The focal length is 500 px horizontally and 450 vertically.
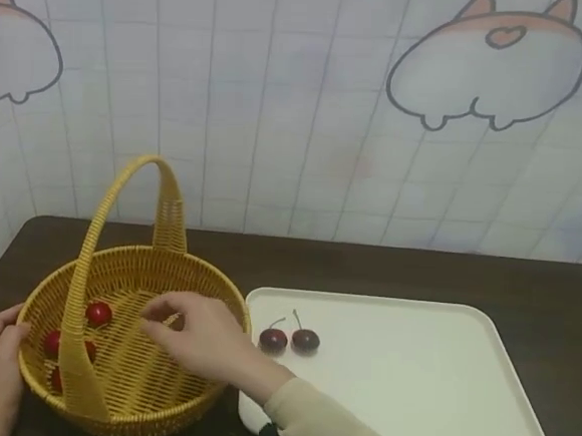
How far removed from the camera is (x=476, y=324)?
2.224 feet

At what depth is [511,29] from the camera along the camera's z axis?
585 mm

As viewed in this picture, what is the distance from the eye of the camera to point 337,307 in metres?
0.681

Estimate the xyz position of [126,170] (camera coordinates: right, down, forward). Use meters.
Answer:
(-0.139, -0.044, 0.408)

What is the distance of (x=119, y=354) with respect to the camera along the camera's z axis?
0.581 meters

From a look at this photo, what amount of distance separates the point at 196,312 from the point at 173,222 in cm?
16.5

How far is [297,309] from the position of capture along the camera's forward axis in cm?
67.4

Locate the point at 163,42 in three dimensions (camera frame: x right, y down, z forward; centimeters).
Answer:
(-15.6, -24.3, 59.5)

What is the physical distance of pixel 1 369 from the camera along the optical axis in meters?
0.452

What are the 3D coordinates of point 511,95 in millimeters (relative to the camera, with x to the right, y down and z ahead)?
(250, -161, 647)

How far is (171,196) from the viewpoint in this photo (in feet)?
1.869

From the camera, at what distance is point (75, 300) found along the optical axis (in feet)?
1.166

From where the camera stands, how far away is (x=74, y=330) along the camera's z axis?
0.358m

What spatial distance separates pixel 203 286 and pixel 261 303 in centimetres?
9.3

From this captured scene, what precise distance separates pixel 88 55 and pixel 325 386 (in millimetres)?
534
